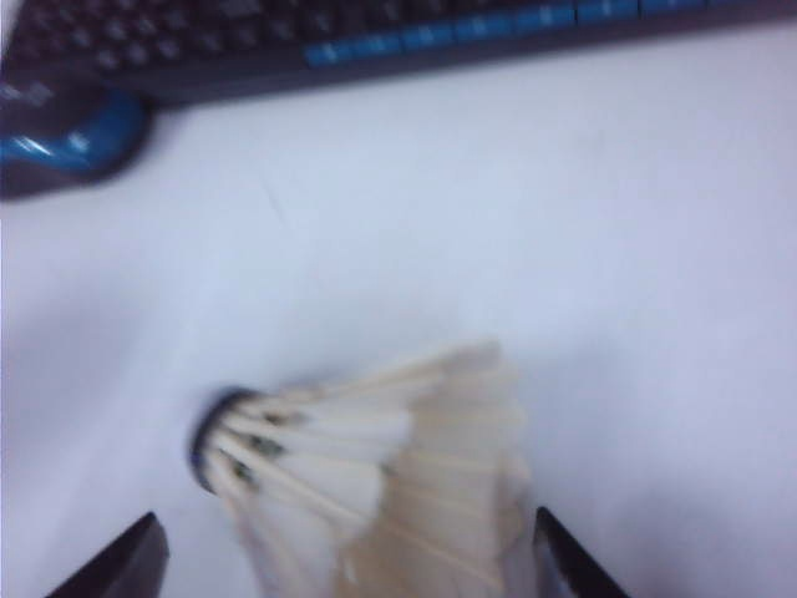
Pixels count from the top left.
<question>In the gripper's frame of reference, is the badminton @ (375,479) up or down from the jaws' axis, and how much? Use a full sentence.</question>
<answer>The gripper's vertical error to the badminton @ (375,479), expressed in its own frame, is 0.029 metres down.</answer>
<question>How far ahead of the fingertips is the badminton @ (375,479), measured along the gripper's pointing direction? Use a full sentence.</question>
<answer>The remaining forward travel before the fingers are even with the badminton @ (375,479) is 0.033 metres.</answer>
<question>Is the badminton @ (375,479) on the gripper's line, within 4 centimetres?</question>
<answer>yes</answer>
